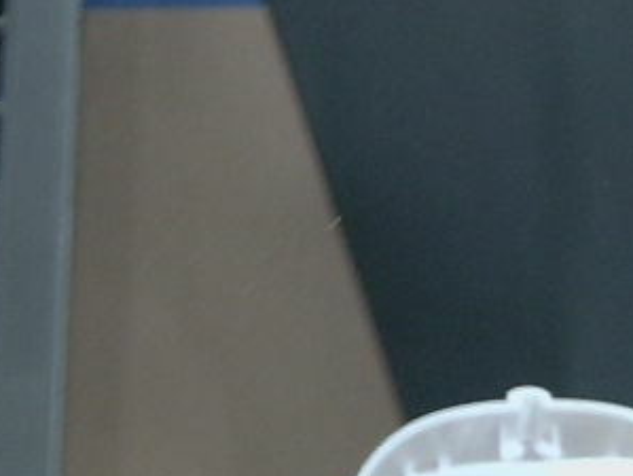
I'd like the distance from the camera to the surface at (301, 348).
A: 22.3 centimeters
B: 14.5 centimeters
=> A
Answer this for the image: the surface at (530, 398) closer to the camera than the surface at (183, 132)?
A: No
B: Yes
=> B
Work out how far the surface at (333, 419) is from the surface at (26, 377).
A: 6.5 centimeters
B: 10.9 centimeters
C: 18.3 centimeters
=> A
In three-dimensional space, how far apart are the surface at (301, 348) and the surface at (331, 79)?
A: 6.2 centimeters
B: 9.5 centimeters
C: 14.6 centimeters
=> A
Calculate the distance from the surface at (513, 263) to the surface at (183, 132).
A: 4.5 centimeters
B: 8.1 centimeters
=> B
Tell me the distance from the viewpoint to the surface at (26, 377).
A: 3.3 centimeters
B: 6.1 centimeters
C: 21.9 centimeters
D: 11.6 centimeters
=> C
